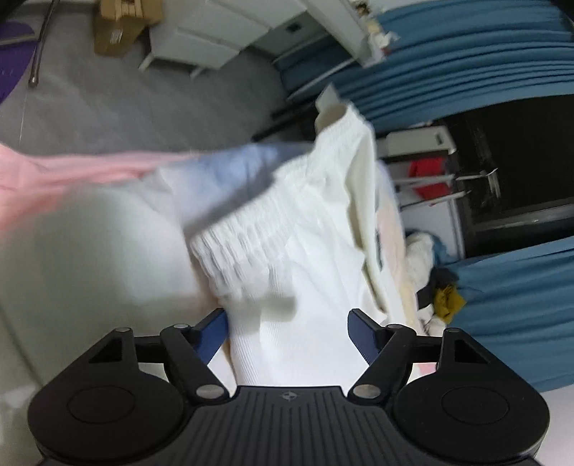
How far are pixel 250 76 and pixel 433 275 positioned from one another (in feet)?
5.796

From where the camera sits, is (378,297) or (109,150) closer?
(378,297)

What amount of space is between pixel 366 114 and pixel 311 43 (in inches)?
29.76

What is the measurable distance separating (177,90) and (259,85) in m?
0.733

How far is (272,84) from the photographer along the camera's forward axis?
170.8cm

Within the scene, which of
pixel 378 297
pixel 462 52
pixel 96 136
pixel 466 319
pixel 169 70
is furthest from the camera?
pixel 466 319

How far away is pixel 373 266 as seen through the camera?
17.12 inches

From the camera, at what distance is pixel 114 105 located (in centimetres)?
74.9

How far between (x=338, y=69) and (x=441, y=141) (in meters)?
0.925

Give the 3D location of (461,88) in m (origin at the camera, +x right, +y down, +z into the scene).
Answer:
(1.188, -1.103, 1.319)

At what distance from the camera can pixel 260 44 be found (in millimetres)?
1550

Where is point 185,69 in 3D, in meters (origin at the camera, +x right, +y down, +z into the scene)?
(-0.533, -0.904, 1.057)

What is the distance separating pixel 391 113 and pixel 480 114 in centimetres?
74.5

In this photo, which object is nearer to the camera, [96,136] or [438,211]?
[96,136]

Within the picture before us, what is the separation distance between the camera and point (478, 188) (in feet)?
4.173

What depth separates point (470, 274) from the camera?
158.4cm

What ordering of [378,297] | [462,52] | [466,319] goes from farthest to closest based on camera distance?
[466,319] > [462,52] > [378,297]

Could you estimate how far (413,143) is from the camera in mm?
1318

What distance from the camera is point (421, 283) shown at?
144.1 centimetres

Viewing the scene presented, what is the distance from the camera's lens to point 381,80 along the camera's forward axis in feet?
5.233

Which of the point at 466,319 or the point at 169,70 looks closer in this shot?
the point at 169,70

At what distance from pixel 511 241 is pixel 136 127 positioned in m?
2.494

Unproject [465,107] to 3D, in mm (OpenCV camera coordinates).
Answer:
(1210, -969, 1358)
